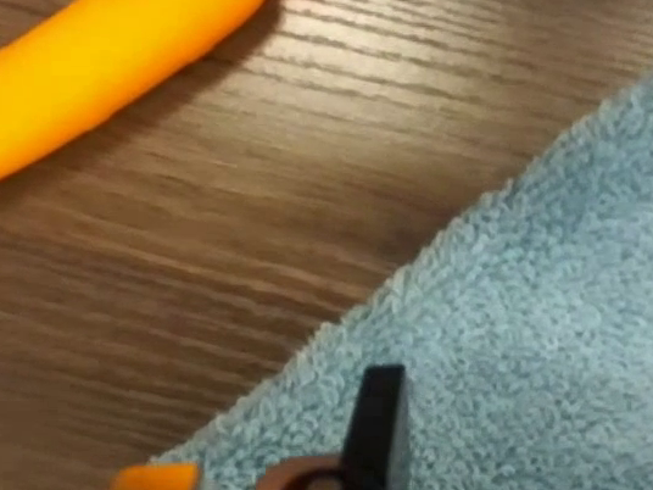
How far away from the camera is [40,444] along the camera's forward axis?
0.21 meters

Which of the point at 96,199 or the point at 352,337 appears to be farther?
the point at 96,199

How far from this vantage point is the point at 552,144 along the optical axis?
0.602 feet

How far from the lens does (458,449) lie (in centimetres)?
18.4

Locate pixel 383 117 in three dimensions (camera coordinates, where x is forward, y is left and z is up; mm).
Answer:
(203, -13, 29)

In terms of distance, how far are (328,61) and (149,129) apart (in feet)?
0.14

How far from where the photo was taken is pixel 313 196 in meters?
0.20

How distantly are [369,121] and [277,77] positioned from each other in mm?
23

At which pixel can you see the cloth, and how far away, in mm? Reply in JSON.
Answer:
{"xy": [621, 328], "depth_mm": 176}

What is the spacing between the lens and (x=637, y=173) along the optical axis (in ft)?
0.56

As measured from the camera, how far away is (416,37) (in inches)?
7.99

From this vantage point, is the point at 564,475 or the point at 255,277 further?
the point at 255,277

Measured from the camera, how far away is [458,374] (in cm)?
18.4

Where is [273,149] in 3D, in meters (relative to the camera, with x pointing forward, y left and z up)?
(0.207, 0.011, 0.021)

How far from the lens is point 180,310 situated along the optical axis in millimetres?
209

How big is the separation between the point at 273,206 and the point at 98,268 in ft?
0.14

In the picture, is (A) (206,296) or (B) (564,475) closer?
(B) (564,475)

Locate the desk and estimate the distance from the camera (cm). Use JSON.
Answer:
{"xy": [84, 313], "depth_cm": 21.3}

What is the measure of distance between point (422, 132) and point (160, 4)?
2.34 inches
